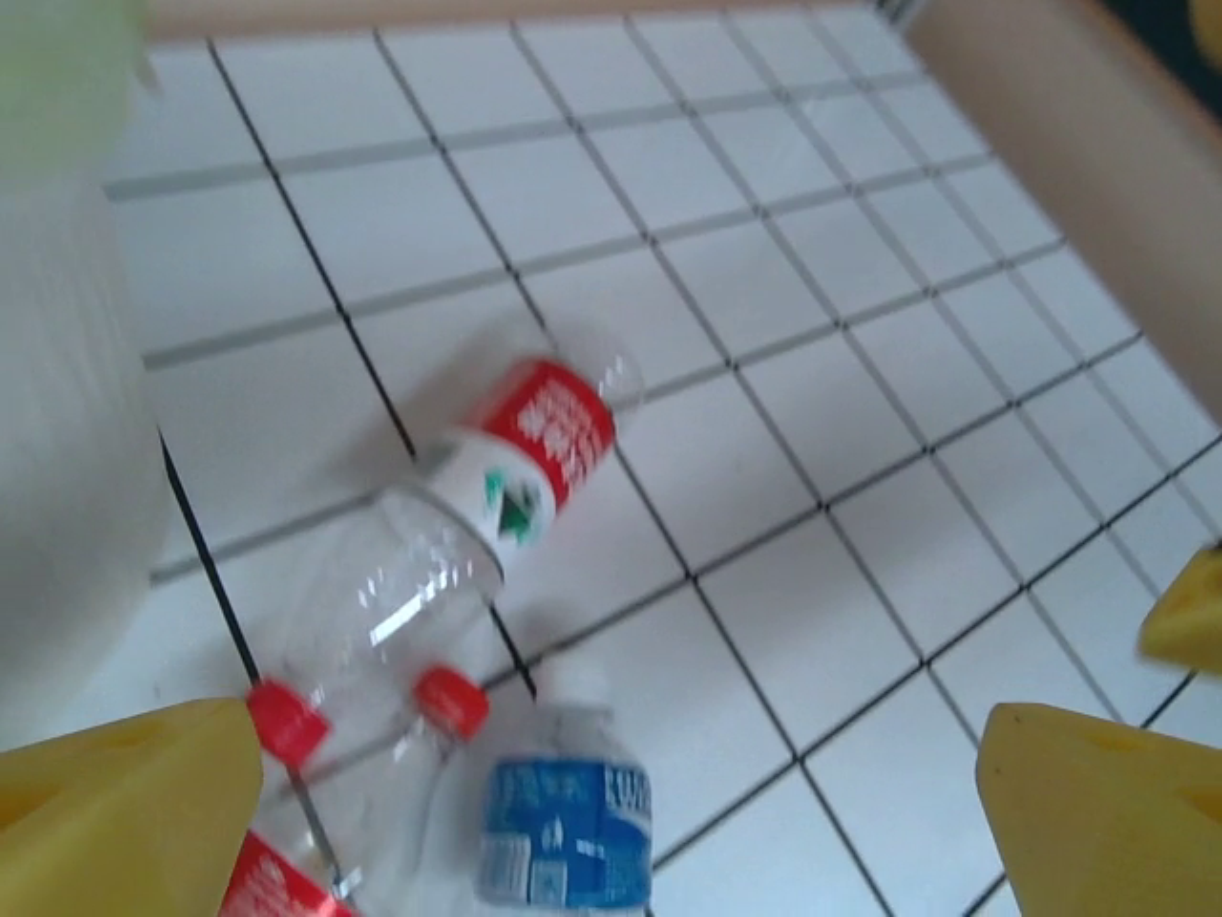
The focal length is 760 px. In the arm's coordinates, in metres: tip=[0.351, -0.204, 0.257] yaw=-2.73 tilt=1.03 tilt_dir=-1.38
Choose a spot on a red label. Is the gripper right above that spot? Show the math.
Red label: at (520, 455)
Where the gripper would land: (405, 846)
Offset right in the picture: about 0.020 m
Offset up in the picture: about 0.142 m
Picture right, in the arm's axes = (cos(yaw), sin(yaw)) = (cos(-2.73), sin(-2.73)) = (-0.916, -0.400)
Picture up, in the arm's axes = (-sin(yaw), cos(yaw)) = (0.400, -0.916)
Move = offset right * picture right + offset up * picture up = 0.020 * (-0.916, -0.400) + 0.142 * (0.400, -0.916) = (0.038, -0.138) m
Target = tip + move = (0.351, -0.204) + (0.038, -0.138) = (0.389, -0.342) m
Length of the move = sqrt(0.038^2 + (-0.138)^2) = 0.143 m
Lined up (within 0.02 m)? 0.143 >= 0.02, so no
